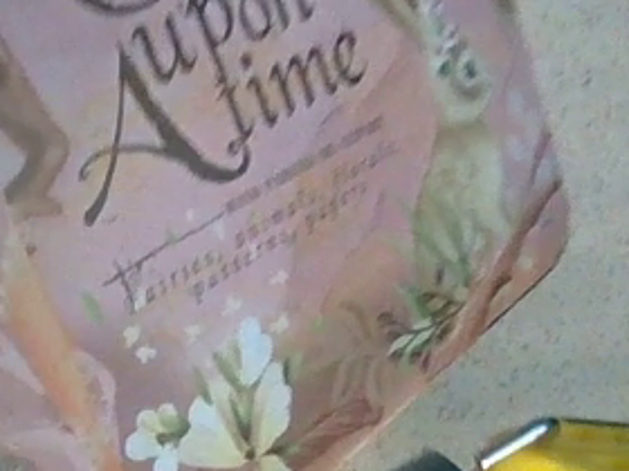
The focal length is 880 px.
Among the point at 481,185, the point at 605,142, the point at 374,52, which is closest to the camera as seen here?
the point at 374,52

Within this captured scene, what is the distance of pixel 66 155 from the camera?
0.442 ft

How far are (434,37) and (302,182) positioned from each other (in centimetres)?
5.5

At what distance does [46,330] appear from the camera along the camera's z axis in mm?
131

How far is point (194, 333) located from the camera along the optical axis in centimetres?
15.1

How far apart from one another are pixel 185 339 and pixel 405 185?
0.219 feet

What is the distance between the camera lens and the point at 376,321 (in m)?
0.185

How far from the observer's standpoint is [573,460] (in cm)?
20.9

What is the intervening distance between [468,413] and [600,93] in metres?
0.177

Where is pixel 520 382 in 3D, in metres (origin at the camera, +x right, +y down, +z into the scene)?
(0.086, 0.063, 0.378)

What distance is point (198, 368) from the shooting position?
0.499 feet

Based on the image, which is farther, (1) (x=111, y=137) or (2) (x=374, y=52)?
(2) (x=374, y=52)

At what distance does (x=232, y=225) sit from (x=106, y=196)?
0.027 m

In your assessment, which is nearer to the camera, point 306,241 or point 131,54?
point 131,54

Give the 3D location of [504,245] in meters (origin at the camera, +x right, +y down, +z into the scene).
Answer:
(0.046, 0.003, 0.219)

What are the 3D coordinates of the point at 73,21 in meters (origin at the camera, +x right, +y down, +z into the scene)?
(-0.038, -0.034, 0.136)

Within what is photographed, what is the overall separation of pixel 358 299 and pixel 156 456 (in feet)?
0.186

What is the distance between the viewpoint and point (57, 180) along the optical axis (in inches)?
5.25

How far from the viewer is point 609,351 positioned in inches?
17.05

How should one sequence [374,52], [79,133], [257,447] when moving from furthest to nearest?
[374,52], [257,447], [79,133]

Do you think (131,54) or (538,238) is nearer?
(131,54)

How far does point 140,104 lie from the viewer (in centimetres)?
14.5

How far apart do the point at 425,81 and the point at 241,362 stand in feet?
0.261
